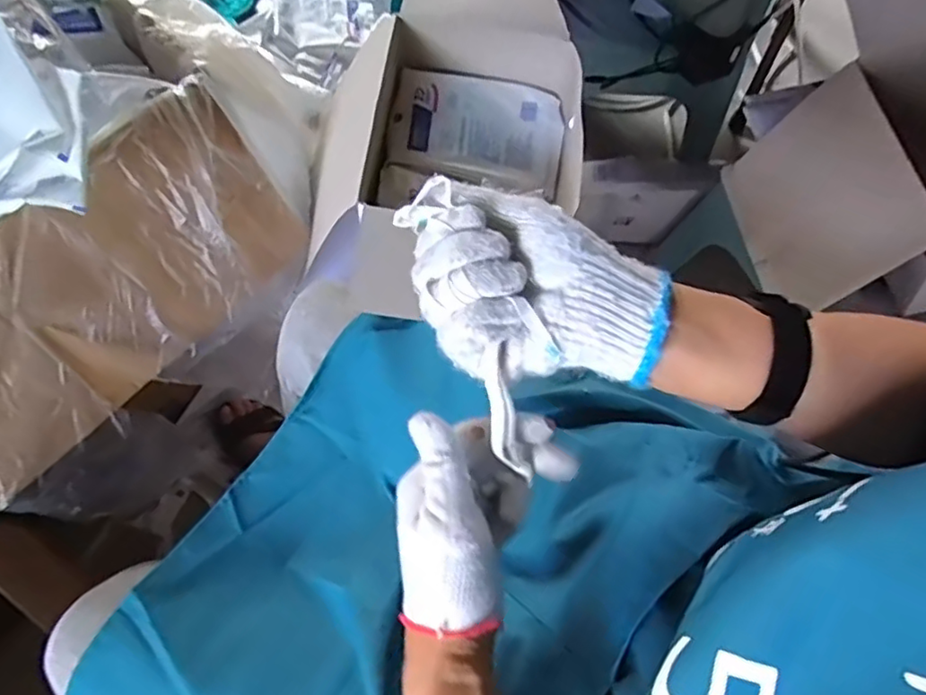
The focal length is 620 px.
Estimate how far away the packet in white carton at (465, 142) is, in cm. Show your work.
Opposite edges: (389, 113), (562, 145)
Real size ~ 20.3 cm
Apparent size = sqrt((562 - 389)**2 + (145 - 113)**2) = 176 px
Depth = focal length * real size / apparent size = 620 * 20.3 / 176 = 71.5 cm
